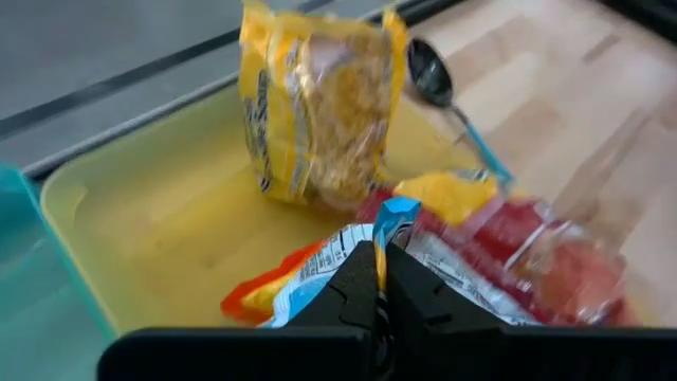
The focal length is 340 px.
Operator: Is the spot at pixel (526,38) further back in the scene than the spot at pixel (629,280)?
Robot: Yes
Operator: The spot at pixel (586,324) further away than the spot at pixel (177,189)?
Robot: No
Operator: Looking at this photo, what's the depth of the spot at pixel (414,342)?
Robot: 6.5 cm
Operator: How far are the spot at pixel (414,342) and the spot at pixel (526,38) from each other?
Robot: 44.1 cm
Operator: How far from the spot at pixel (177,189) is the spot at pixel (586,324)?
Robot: 23.9 cm
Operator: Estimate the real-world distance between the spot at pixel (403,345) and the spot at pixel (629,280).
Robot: 26.7 cm
